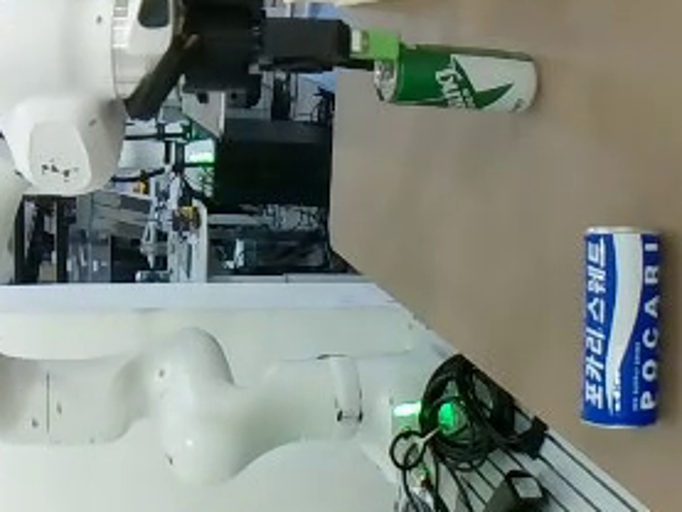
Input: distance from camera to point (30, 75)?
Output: It's 652 millimetres away.
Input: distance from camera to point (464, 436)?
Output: It's 1072 millimetres away.
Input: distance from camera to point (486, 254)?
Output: It's 838 millimetres away.
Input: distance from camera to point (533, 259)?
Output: It's 758 millimetres away.
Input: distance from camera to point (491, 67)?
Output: It's 737 millimetres away.
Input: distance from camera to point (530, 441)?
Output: It's 981 millimetres away.
